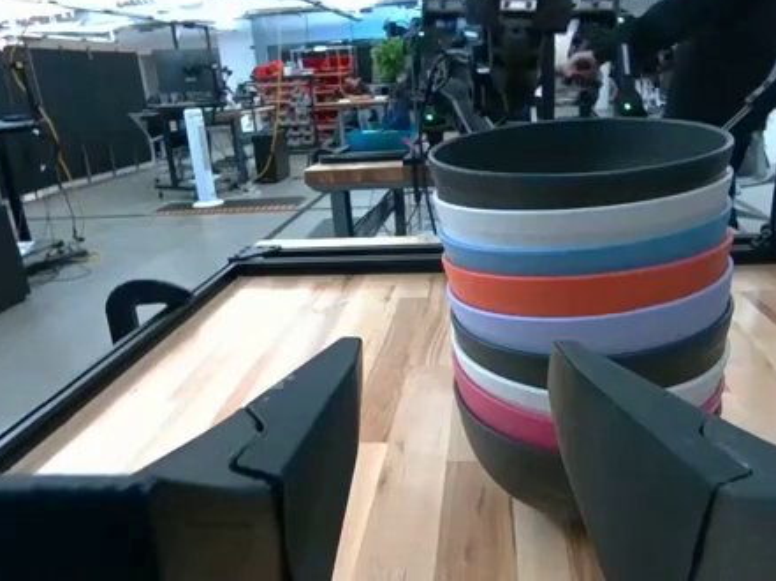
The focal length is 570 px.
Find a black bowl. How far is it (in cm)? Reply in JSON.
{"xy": [569, 159], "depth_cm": 34.4}
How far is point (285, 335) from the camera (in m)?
0.608
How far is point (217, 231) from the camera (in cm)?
399.8
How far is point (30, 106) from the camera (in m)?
3.838
